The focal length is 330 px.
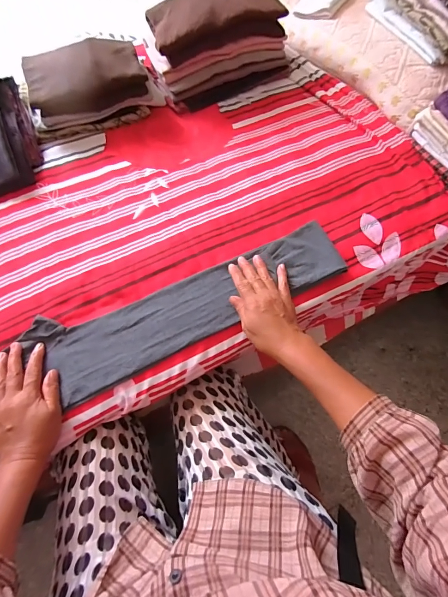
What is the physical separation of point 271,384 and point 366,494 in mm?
535

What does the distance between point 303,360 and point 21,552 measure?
875 mm

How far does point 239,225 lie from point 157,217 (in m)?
0.150

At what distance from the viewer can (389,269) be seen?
0.570 m

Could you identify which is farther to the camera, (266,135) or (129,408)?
(266,135)

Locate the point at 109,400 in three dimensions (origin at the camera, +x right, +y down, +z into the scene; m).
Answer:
(-0.168, 0.150, 0.481)

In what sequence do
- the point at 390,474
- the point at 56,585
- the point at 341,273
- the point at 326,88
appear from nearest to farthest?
the point at 390,474, the point at 56,585, the point at 341,273, the point at 326,88

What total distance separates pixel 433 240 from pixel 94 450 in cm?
65.1

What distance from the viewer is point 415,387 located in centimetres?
92.0

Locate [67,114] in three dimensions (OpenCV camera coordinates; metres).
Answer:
(-0.322, -0.379, 0.670)

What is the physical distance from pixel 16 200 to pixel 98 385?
406mm

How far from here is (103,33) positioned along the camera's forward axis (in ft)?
2.934

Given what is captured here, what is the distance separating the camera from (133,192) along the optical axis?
2.073 ft

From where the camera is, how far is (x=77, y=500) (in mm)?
432

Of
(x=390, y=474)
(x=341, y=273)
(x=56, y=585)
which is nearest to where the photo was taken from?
(x=390, y=474)

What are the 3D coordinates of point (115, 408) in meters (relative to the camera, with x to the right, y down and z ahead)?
(-0.162, 0.164, 0.485)

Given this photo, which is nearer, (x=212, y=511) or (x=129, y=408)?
(x=212, y=511)

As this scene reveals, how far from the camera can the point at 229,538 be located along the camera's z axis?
0.392 meters

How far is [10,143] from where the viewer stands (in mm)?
616

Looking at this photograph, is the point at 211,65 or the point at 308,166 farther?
the point at 211,65

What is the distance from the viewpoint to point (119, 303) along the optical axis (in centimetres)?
53.5

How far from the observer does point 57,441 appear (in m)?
0.455

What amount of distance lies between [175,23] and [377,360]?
956mm
